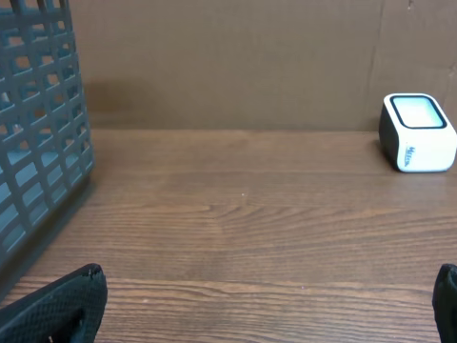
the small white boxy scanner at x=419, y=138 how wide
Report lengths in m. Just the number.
0.114

